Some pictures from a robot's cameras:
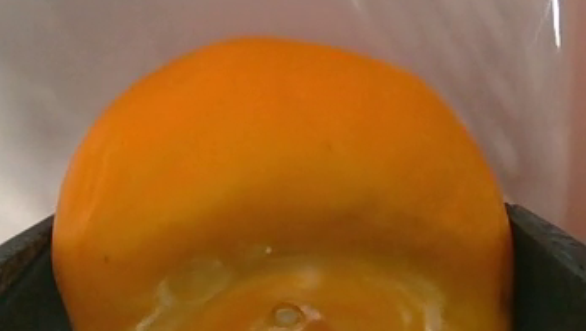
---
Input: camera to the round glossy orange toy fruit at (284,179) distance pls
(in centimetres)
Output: Roughly 10.5 cm.
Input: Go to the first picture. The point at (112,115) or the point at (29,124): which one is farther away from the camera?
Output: The point at (29,124).
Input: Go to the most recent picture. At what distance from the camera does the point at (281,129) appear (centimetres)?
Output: Roughly 10.8 cm.
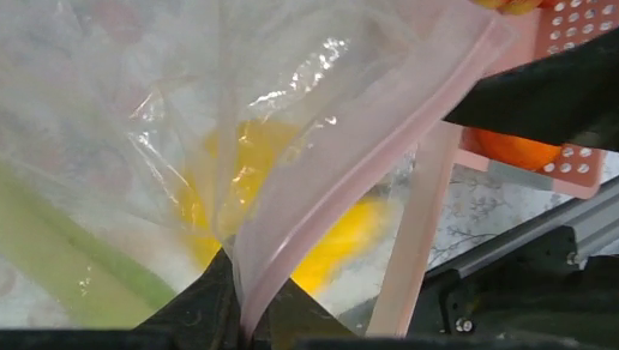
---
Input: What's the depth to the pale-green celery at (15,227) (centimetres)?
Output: Roughly 30.1 cm.
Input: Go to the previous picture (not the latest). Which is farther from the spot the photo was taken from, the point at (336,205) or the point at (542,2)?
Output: The point at (542,2).
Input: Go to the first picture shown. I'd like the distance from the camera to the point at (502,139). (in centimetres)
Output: Roughly 17.4 cm.
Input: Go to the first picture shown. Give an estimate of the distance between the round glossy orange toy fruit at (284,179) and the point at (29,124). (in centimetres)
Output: Roughly 9.5 cm.
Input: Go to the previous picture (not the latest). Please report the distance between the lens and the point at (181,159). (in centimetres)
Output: Roughly 10.8 cm.
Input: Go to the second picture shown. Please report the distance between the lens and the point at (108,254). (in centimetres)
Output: Roughly 31.9 cm.
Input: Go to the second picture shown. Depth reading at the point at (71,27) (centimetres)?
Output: Roughly 31.2 cm.
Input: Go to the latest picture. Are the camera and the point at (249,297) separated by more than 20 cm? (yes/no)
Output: No.
